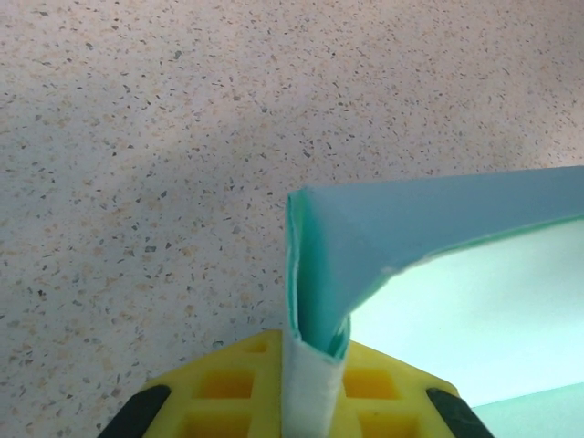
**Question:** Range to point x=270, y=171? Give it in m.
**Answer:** 0.193

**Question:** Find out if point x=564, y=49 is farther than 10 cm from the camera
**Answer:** yes

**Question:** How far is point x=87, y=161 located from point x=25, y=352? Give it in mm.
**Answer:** 86

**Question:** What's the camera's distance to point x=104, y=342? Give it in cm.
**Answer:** 14.1

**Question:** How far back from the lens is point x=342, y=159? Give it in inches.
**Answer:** 8.2

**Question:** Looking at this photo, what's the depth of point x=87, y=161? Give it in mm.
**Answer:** 169

